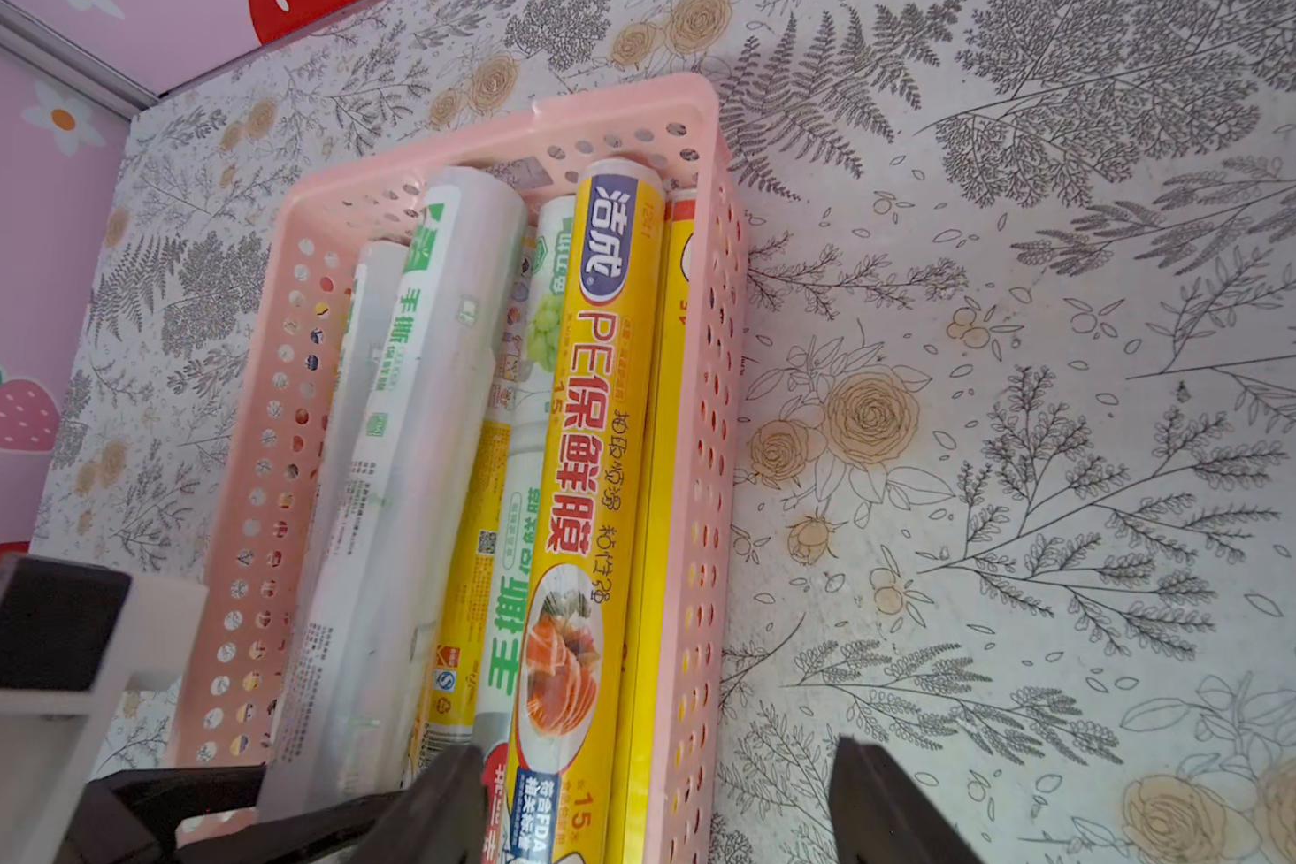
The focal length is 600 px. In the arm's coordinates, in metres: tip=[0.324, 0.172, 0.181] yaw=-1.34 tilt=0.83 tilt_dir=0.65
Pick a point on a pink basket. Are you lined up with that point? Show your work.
Pink basket: at (648, 122)
Where the gripper would land, going straight down: (823, 690)
Gap right in the picture ≈ -0.042 m
Gap up in the picture ≈ 0.210 m
Picture right, in the arm's axes = (cos(yaw), sin(yaw)) = (cos(-1.34), sin(-1.34)) = (0.229, -0.973)
Picture up, in the arm's axes = (-sin(yaw), cos(yaw)) = (0.973, 0.229)
Move = gap right × picture right + gap up × picture up = -0.042 × (0.229, -0.973) + 0.210 × (0.973, 0.229) = (0.195, 0.089) m
New position = tip + move = (0.324, 0.172) + (0.195, 0.089) = (0.519, 0.261) m
Distance to move = √(0.195² + 0.089²) = 0.214 m
Lined up (within 0.02 m)? 0.214 ≥ 0.02, so no
